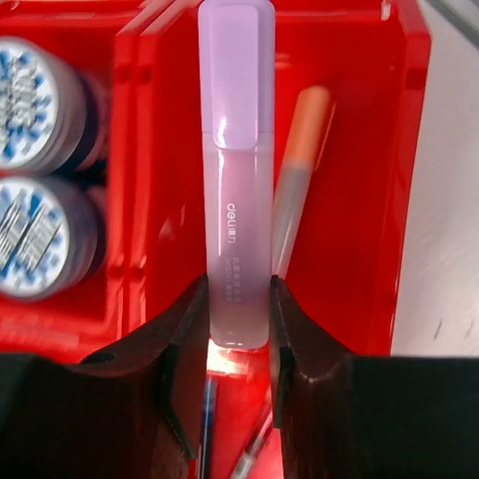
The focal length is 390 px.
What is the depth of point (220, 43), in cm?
11.1
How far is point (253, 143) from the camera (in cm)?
12.0
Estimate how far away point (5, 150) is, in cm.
19.2
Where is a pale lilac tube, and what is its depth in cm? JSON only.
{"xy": [237, 29], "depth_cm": 11.0}
